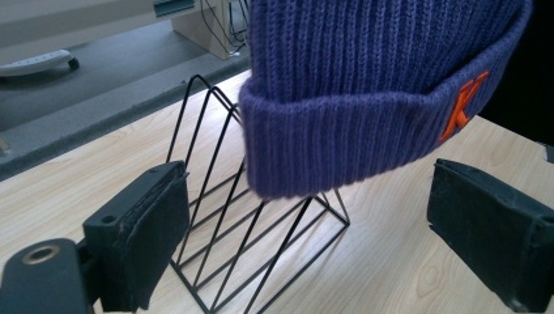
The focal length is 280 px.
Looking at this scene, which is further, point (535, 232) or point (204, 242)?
point (204, 242)

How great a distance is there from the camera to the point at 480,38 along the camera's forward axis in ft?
0.421

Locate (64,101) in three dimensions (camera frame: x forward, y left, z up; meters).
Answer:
(1.378, 1.043, 0.273)

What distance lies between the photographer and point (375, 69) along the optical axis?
12.3 cm

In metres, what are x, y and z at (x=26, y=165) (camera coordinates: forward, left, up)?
(1.120, 0.998, -0.033)

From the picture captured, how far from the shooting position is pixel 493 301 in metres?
0.310

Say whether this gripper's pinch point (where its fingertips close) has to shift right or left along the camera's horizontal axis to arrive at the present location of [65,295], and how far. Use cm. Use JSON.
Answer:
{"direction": "left", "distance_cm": 4.3}

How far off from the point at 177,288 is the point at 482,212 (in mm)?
306

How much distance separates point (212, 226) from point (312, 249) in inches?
4.94

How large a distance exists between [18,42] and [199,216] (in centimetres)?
117.6

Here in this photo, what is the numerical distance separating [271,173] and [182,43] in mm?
1963

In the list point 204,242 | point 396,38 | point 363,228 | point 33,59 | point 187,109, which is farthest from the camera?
point 33,59

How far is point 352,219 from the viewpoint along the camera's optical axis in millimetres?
369

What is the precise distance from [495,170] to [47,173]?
667 millimetres

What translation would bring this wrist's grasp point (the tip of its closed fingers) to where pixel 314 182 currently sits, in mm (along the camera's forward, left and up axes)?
(24, -8, -5)

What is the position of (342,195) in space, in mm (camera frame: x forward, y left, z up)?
(394, -91, -53)

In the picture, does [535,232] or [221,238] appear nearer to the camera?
[535,232]

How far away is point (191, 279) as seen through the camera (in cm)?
30.6

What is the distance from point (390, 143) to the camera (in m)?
0.136

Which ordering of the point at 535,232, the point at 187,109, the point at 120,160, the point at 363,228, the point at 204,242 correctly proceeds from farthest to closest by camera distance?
1. the point at 187,109
2. the point at 120,160
3. the point at 363,228
4. the point at 204,242
5. the point at 535,232

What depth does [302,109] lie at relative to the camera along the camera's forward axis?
120 millimetres

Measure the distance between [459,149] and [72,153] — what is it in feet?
2.001

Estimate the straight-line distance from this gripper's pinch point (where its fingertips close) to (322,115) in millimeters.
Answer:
29

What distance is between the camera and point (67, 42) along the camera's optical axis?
3.694ft

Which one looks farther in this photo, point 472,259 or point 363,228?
point 363,228

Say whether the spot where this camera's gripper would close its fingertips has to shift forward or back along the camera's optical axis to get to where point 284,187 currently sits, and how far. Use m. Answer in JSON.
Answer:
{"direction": "forward", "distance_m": 0.024}

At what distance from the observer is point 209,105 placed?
1.676 ft
